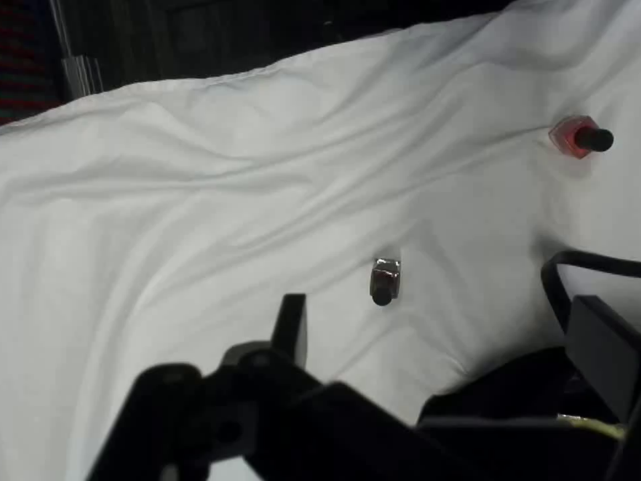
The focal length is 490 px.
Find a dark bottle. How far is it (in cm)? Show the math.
Location: (386, 277)
Edges: (382, 306), (387, 258)
Apparent size = sqrt((387 - 382)^2 + (306 - 258)^2) = 48 px
Real size: about 4.8 cm
Distance = focal length * real size / apparent size = 490 * 4.8 / 48 = 49.0 cm
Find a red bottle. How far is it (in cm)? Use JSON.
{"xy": [570, 137], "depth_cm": 41.8}
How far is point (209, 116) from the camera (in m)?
0.48
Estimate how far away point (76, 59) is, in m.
1.39
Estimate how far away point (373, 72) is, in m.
0.45
